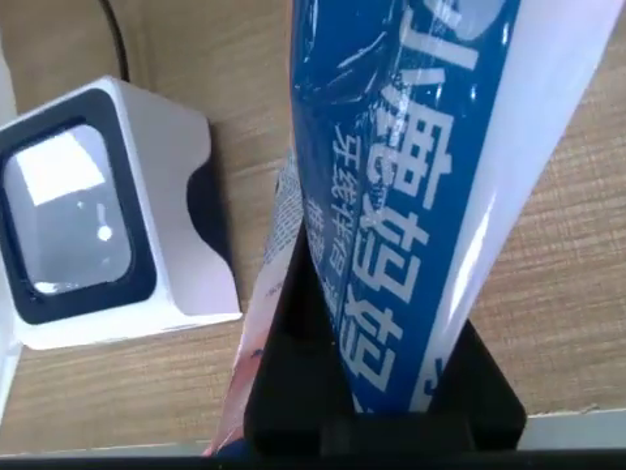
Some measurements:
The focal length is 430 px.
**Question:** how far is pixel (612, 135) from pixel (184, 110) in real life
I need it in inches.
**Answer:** approx 7.3 in

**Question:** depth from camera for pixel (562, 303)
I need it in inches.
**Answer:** I'd estimate 6.6 in.

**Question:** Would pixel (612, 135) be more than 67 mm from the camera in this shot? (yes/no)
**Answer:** yes

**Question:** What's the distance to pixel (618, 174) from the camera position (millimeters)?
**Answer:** The camera is 163 mm from pixel (618, 174).

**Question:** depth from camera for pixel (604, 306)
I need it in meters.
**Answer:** The camera is 0.164 m from pixel (604, 306).

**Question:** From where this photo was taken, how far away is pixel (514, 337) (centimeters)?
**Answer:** I'd say 17.4 cm.

